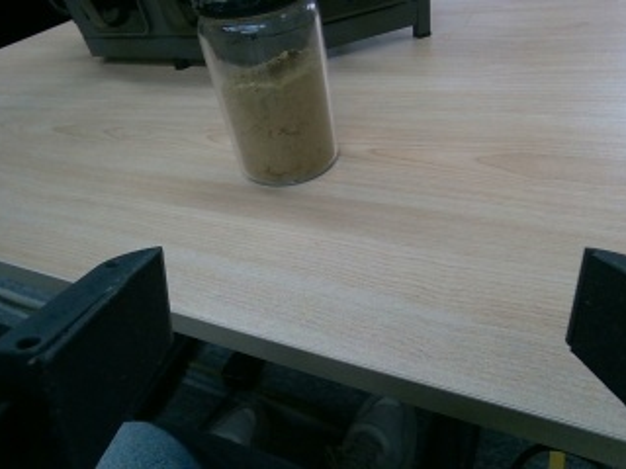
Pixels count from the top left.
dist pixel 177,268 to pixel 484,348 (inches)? About 5.3 in apart.
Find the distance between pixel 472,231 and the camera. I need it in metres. 0.181 m from the camera.
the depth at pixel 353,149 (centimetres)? Around 24.9 cm.
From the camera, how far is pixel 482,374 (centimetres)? Maybe 13.3 cm.
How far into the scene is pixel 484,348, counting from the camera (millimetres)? Pixel 484,348 sits about 139 mm away.
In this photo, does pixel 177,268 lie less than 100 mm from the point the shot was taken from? No.
